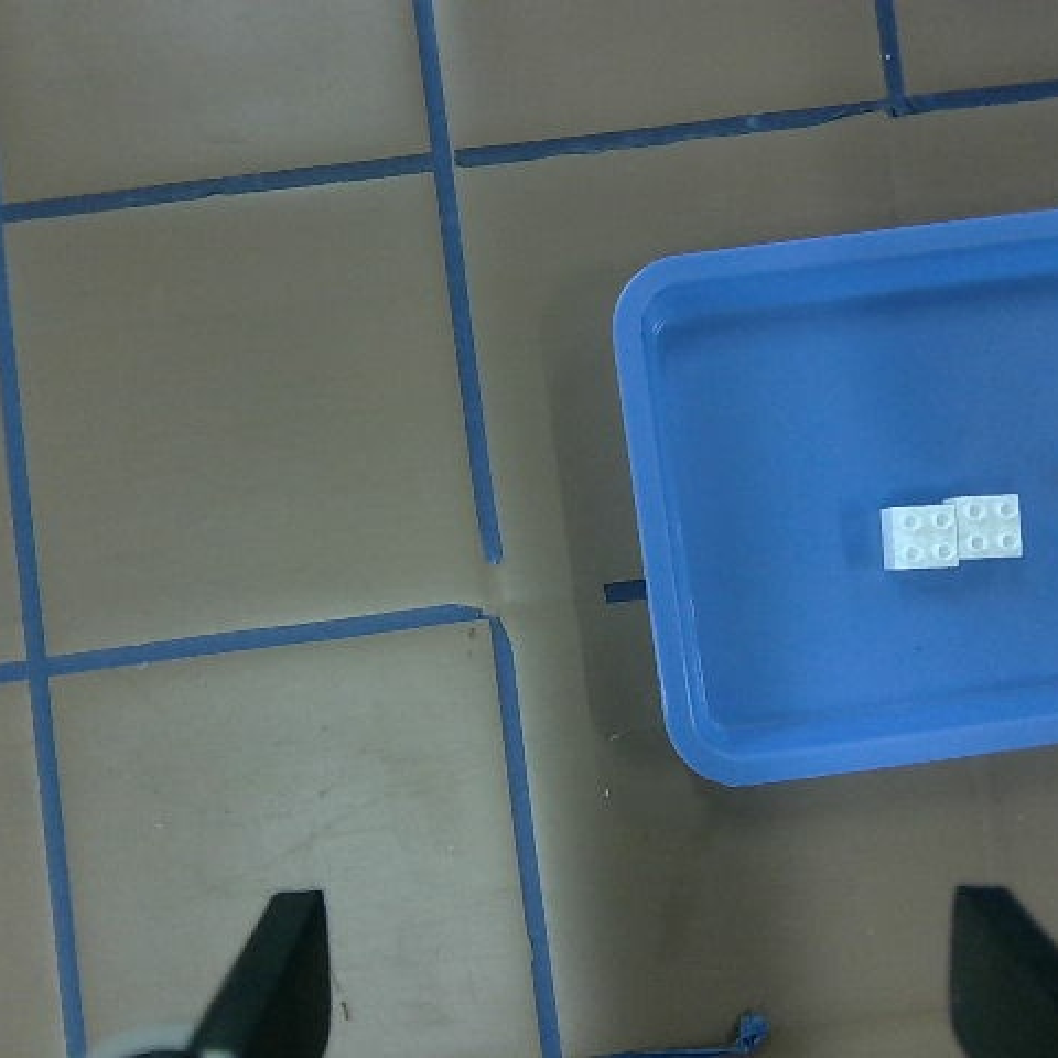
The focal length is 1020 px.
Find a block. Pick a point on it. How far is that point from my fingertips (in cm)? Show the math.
Where the fingertips would meet: pixel (644, 898), depth ~ 16.0 cm
Block: pixel (920, 534), depth ~ 51.7 cm
Forward = object depth - fingertip depth = 51.7 - 16.0 = 35.7 cm
Right of the fingertips ~ 16.6 cm
Down from the fingertips ~ -5.5 cm
Straight-line distance = sqrt(forward**2 + right**2 + down**2) = sqrt(35.7**2 + 16.6**2 + (-5.5)**2) = 39.8 cm
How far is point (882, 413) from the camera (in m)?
0.54
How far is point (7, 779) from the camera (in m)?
0.52
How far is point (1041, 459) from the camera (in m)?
0.54
